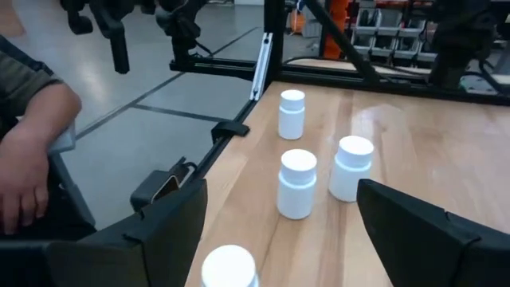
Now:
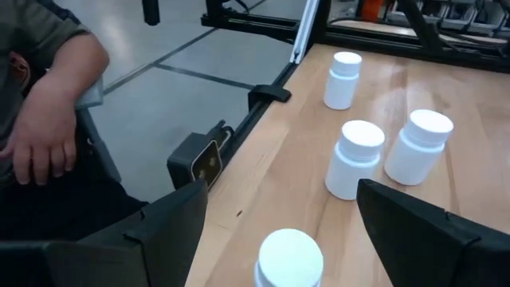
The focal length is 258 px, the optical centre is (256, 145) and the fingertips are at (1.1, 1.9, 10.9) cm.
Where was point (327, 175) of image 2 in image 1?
[277, 199]
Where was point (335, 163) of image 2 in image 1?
[281, 187]
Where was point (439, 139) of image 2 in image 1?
[365, 160]
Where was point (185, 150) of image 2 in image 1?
[147, 186]
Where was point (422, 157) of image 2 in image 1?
[353, 176]
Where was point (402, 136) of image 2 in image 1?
[336, 160]
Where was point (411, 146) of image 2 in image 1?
[343, 167]
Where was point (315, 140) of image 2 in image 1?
[270, 168]
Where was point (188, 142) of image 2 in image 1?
[150, 179]
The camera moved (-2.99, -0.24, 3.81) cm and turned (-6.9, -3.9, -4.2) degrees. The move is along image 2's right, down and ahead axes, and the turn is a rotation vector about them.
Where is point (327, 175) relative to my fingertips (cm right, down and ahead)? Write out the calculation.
Match in image 1: (277, 199)
Lens distortion: small
With the camera's turn undone = (277, 199) rotated by (6.9, 3.9, 4.2) degrees = (291, 170)
Parallax in x = 291 − 327 = -36 px
Pixels from centre = 291 − 256 = 35 px
Depth = (focal length × move right − pixels from centre × move ahead) / parallax = (258 × (-2.99) − 35 × 3.81) / (-36) = (-771.42 − 133.35) / (-36) = -904.77 / (-36) = 25.1 cm
Right of the camera = (x − centre x) × depth / focal length = (327 − 256) × 25.1 / 258 = 6.9 cm
Down from the camera = (y − centre y) × depth / focal length = (175 − 145) × 25.1 / 258 = 2.9 cm
From the fingertips = (right, down, depth) − fingertips = (6.9, 2.9, 25.1) − (1.1, 1.9, 10.9) = (5.8, 1.0, 14.2) cm
Between the fingers? no
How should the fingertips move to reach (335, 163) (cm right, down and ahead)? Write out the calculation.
Match in image 1: (281, 187)
Lens distortion: small
With the camera's turn undone = (281, 187) rotated by (6.9, 3.9, 4.2) degrees = (296, 158)
Parallax in x = 296 − 335 = -39 px
Pixels from centre = 296 − 256 = 40 px
Depth = (focal length × move right − pixels from centre × move ahead) / parallax = (258 × (-2.99) − 40 × 3.81) / (-39) = (-771.42 − 152.4) / (-39) = -923.82 / (-39) = 23.7 cm
Right of the camera ≈ 7.4 cm
Down from the camera ≈ 1.6 cm
From the fingertips = (right, down, depth) − fingertips = (7.4, 1.6, 23.7) − (1.1, 1.9, 10.9) = (6.3, -0.3, 12.8) cm
Between the fingers? no
